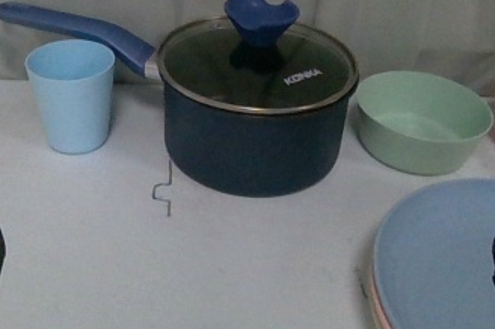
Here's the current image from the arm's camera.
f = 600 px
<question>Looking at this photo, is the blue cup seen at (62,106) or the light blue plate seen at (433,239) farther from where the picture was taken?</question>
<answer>the blue cup</answer>
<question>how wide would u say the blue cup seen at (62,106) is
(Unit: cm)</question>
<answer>around 6.5 cm</answer>
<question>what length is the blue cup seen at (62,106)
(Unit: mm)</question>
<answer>around 103 mm</answer>
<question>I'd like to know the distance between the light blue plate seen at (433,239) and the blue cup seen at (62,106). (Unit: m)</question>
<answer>around 0.309 m</answer>
